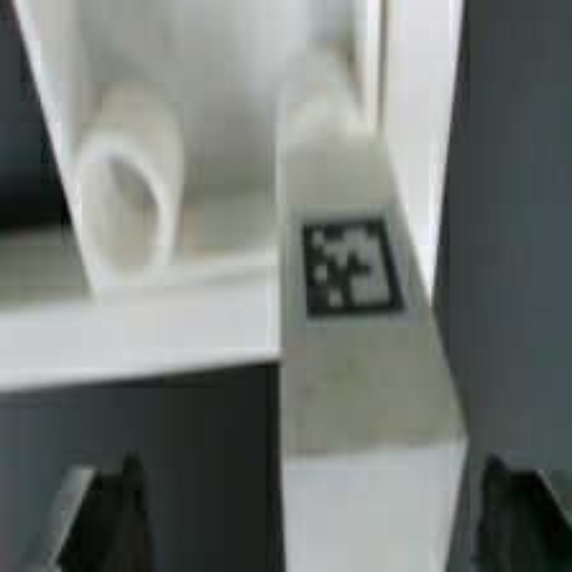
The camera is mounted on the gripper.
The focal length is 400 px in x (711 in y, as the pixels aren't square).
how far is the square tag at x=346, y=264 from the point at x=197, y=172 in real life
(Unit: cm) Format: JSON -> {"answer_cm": 8.8}
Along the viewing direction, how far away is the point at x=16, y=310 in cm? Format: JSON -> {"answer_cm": 14.7}
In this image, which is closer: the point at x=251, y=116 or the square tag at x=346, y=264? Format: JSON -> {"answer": "square tag at x=346, y=264"}
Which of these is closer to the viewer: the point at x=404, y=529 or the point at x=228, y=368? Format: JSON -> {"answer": "point at x=404, y=529"}
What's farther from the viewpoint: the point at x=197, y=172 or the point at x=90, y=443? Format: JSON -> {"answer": "point at x=90, y=443"}
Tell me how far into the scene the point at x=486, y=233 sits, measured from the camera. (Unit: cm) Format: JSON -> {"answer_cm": 17.7}
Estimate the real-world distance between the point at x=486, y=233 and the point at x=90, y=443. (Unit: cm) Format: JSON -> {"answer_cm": 20.1}
